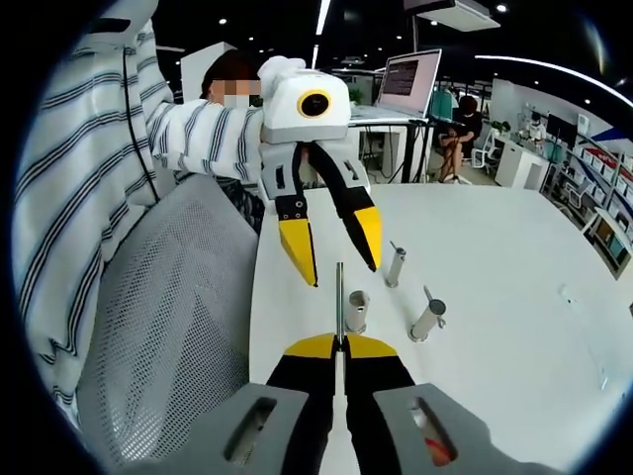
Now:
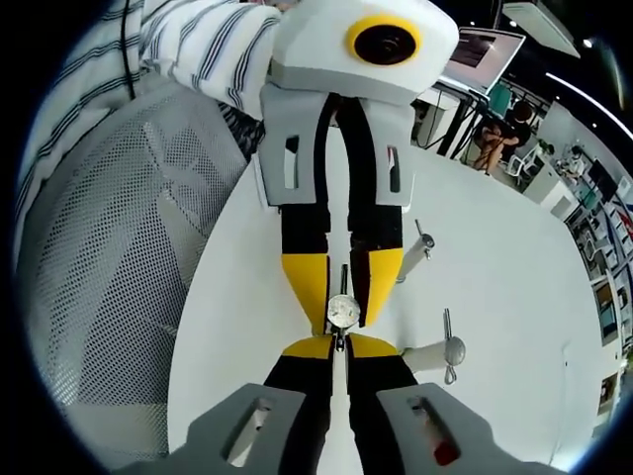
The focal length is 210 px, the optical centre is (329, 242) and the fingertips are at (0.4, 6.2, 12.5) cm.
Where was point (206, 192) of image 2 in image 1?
[236, 265]
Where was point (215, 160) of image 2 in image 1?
[235, 239]
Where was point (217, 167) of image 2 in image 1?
[238, 244]
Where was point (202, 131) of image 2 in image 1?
[220, 217]
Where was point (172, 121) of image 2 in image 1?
[196, 210]
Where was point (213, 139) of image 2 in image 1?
[229, 222]
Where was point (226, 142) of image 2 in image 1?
[238, 223]
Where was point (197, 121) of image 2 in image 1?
[214, 210]
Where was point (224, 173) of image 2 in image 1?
[244, 248]
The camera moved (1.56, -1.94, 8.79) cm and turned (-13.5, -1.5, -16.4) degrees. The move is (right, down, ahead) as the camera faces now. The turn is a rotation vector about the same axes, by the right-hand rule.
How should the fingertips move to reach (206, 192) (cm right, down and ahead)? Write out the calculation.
Match in image 1: (236, 265)
Lens distortion: too large to triangulate
Depth by eye: about 21.4 cm
Right of the camera: about -14.8 cm
Down from the camera: about -5.9 cm
Offset = (right, down, depth) - fingertips = (-14.8, -5.9, 21.4) - (0.4, 6.2, 12.5) = (-15.2, -12.1, 8.9) cm
Would closing now pinch that exact spot? no
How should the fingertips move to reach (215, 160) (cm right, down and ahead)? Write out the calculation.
Match in image 1: (235, 239)
Lens distortion: too large to triangulate
Depth by eye: about 22.0 cm
Right of the camera: about -14.4 cm
Down from the camera: about -10.2 cm
Offset = (right, down, depth) - fingertips = (-14.4, -10.2, 22.0) - (0.4, 6.2, 12.5) = (-14.8, -16.4, 9.5) cm
Would closing now pinch that exact spot? no
